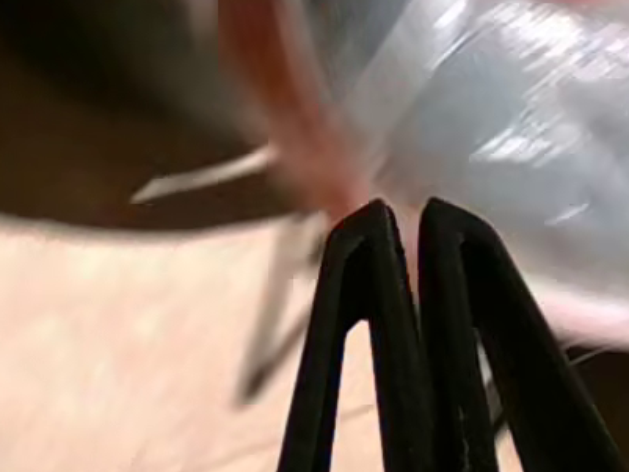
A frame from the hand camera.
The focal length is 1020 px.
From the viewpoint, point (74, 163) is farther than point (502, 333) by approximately 293 mm.
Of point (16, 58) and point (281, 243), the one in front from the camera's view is point (16, 58).
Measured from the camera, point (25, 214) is 392 mm away.
